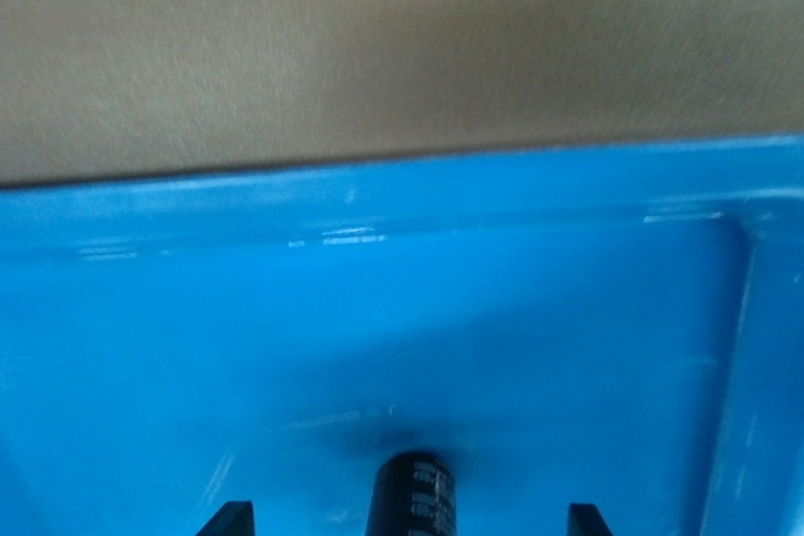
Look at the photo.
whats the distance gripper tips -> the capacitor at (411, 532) That's about 1.3 centimeters.
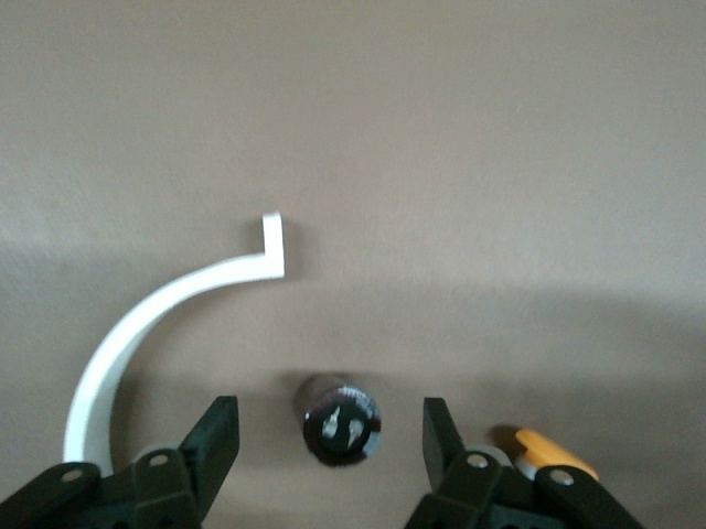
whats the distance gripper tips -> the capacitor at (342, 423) That's about 1.5 centimeters.
